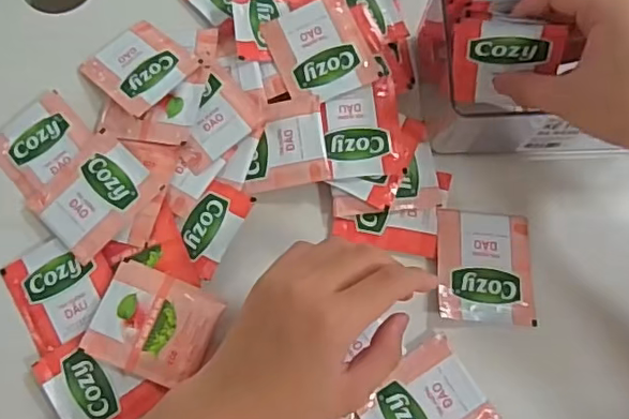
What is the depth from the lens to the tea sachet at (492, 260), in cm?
40.6
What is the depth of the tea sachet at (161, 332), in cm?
38.6
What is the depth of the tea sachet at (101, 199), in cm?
41.5
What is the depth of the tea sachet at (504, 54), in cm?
39.6
